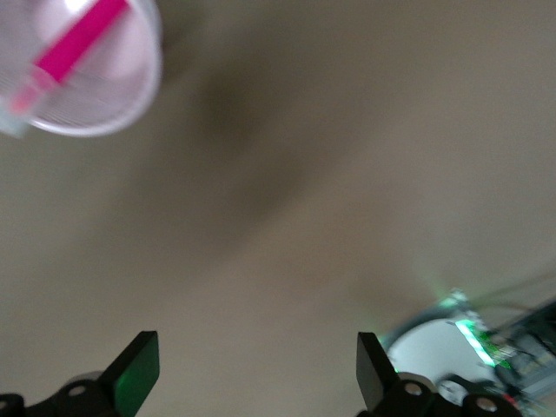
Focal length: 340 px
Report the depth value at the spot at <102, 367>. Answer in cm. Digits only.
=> 44.8
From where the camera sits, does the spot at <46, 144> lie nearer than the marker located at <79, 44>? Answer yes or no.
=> No
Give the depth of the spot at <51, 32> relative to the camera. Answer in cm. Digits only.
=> 22.1
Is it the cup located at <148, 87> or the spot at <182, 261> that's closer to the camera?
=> cup located at <148, 87>
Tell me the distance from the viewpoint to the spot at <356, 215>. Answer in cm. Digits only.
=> 39.3
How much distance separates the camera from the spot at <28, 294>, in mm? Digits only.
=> 348
